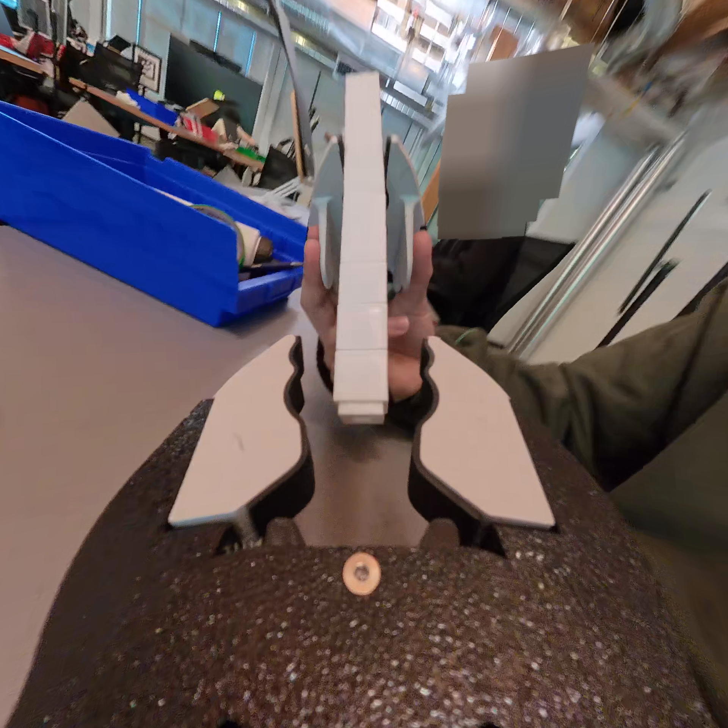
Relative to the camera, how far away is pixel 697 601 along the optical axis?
0.204m

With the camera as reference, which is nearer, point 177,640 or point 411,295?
point 177,640

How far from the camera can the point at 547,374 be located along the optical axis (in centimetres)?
34.0

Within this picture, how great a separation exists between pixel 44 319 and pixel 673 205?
4227 mm

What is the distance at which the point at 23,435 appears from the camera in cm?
15.4

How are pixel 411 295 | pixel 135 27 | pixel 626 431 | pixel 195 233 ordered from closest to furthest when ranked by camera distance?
pixel 411 295
pixel 195 233
pixel 626 431
pixel 135 27

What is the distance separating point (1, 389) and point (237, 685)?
0.228 meters

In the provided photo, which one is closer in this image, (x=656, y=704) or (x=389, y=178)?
(x=656, y=704)

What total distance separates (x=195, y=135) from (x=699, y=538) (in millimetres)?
4027

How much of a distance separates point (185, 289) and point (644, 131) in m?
4.299

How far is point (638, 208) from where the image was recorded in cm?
307.3

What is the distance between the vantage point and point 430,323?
240 millimetres

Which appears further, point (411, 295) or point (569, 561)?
point (411, 295)

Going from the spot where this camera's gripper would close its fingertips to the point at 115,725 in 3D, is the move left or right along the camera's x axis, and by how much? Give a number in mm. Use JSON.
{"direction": "left", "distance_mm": 29}

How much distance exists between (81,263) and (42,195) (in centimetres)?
6.2

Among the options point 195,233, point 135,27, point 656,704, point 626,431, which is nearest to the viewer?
point 656,704

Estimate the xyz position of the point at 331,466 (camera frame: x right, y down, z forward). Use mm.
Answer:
(-23, 75, 223)

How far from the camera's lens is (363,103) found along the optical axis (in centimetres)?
16.4

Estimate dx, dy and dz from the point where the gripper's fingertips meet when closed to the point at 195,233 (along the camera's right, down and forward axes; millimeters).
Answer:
(-144, -101, 119)

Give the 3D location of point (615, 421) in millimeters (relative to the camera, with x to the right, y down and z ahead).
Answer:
(255, 58, 310)

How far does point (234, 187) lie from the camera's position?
1183 millimetres

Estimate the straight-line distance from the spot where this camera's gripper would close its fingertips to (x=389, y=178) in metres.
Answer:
0.093

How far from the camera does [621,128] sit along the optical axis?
9.538 feet

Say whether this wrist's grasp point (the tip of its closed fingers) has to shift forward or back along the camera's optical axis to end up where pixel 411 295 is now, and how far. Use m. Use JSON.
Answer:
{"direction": "forward", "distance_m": 0.070}

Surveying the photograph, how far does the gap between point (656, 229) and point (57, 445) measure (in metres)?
4.171

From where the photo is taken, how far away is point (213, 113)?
3.429 meters

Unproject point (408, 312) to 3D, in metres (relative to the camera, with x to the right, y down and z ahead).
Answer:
(0.033, -0.038, 0.225)
